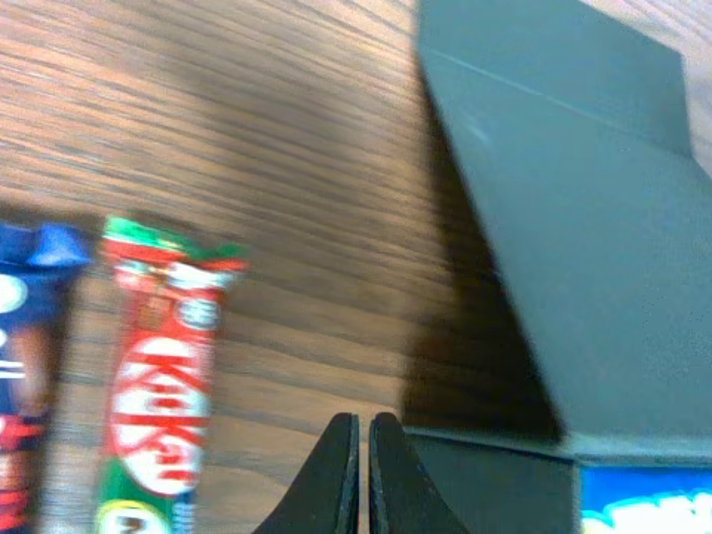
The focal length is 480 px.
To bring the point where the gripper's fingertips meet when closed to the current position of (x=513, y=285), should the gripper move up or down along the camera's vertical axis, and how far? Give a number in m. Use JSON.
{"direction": "up", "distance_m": 0.029}

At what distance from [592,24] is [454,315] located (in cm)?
20.7

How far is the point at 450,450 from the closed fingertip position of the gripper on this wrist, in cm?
6.7

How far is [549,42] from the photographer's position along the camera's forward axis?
10.21 inches

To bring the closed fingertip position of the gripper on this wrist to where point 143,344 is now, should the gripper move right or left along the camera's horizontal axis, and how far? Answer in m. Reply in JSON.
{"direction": "left", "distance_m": 0.058}

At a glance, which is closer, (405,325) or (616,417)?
(616,417)

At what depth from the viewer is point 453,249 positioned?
0.675 ft

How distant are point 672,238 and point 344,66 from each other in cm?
16.1

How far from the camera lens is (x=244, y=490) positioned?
0.502 ft

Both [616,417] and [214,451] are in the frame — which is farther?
[214,451]

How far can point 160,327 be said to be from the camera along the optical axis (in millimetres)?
134

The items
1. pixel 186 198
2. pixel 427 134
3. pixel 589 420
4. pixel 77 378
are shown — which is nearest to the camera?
pixel 589 420

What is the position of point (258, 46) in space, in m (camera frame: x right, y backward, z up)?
(-0.038, -0.187, 0.085)

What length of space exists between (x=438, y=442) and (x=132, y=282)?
0.106 meters

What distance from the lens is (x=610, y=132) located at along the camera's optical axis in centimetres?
26.1

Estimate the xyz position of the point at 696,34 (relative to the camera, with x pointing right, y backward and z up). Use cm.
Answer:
(23.8, -33.1, 16.3)

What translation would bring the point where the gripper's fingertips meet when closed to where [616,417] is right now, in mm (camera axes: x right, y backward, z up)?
(66, -25, -4)

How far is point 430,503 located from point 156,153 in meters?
0.145

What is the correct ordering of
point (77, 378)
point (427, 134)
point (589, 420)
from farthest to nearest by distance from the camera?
point (427, 134), point (77, 378), point (589, 420)

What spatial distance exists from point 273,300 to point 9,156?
9.1 centimetres

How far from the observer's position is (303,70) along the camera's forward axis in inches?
7.60

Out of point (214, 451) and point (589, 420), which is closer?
point (589, 420)

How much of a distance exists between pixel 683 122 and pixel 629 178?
0.365 feet

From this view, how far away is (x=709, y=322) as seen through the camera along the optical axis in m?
0.174

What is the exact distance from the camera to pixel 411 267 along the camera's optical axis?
0.641 feet

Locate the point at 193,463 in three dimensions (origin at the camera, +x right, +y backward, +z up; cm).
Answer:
(-4.4, -13.0, -5.3)

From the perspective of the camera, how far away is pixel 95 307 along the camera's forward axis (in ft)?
0.477
